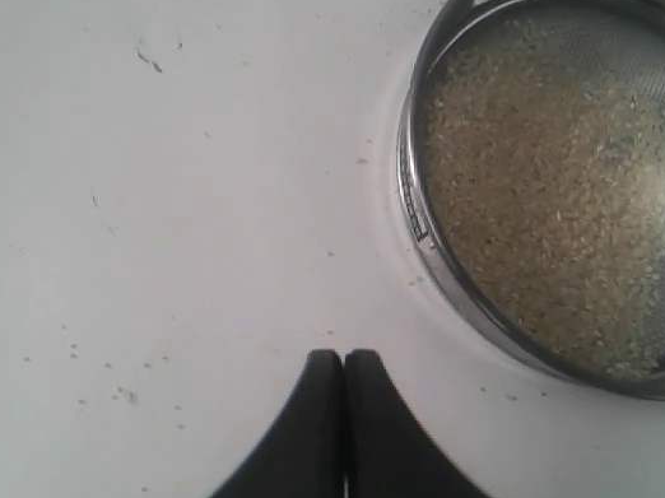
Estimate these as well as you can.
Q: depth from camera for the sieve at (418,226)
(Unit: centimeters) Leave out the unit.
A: 26.2
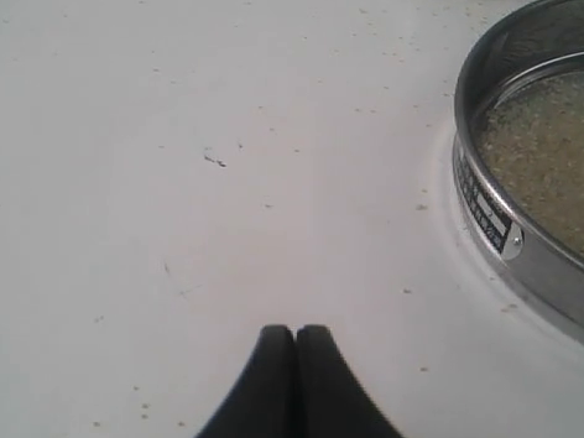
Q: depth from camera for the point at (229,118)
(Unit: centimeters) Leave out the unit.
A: 33.4
